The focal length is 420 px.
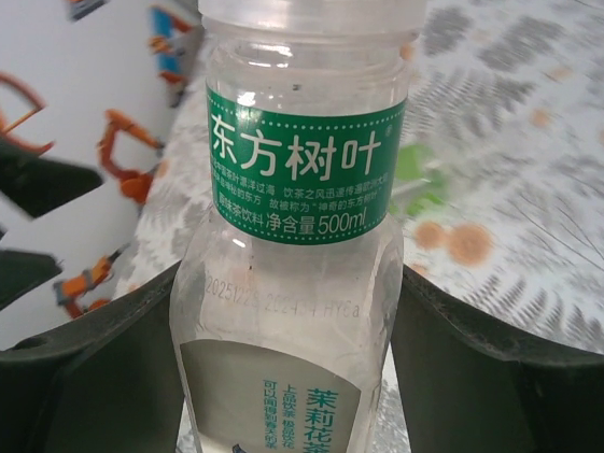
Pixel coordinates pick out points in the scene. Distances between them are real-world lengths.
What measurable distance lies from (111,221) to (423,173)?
691 mm

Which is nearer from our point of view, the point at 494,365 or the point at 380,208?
the point at 494,365

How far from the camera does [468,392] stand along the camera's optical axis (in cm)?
7.6

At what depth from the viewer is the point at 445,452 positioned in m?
0.088

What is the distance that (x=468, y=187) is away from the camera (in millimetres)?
409

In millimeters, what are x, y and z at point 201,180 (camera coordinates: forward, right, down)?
(719, -171, -79)

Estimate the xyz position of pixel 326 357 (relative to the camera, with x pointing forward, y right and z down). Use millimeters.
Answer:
(98, 6, 30)

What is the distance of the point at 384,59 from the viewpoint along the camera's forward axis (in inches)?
3.27

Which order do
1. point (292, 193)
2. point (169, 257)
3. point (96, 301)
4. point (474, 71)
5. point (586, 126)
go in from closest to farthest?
point (292, 193)
point (586, 126)
point (474, 71)
point (169, 257)
point (96, 301)

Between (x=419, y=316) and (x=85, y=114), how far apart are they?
0.838 m

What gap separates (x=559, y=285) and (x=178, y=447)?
52.0cm

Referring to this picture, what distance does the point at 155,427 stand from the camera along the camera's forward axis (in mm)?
100

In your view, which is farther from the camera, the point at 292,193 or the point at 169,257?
the point at 169,257

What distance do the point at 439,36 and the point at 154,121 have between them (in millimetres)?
619

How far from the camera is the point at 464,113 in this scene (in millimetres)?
430

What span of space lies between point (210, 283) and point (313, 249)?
0.027 m

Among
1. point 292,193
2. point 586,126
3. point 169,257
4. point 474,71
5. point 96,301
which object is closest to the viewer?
point 292,193

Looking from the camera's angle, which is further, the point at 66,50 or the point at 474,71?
the point at 66,50

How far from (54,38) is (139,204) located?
0.345 meters

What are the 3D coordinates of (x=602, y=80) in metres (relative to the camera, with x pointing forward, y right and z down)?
(0.354, 0.255, -0.124)

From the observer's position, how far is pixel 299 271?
0.313ft

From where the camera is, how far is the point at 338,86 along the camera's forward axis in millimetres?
81

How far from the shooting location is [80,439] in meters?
0.068
